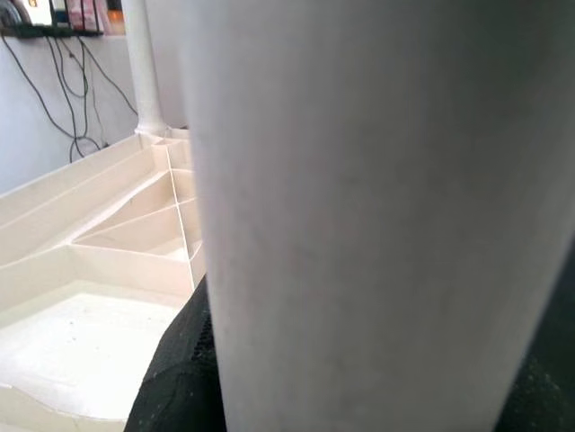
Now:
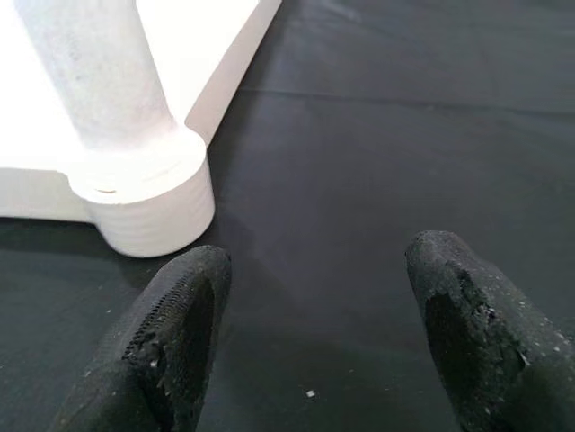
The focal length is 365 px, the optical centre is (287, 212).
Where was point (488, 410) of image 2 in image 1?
on the gripper
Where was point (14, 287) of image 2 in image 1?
out of view
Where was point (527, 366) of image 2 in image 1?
on the gripper
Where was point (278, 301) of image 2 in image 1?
out of view
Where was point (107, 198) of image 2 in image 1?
out of view
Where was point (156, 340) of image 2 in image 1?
on the gripper
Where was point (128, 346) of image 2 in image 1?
on the gripper
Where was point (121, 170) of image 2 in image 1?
out of view
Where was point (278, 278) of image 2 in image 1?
out of view
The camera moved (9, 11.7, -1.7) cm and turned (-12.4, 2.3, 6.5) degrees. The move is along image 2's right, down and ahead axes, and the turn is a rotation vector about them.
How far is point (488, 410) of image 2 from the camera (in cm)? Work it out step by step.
Same point in image 1: it moves with the camera, so can't triangulate
Depth ≈ 6.4 cm
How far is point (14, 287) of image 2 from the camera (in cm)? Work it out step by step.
Same point in image 1: out of view, so can't triangulate
Depth ≈ 16.8 cm
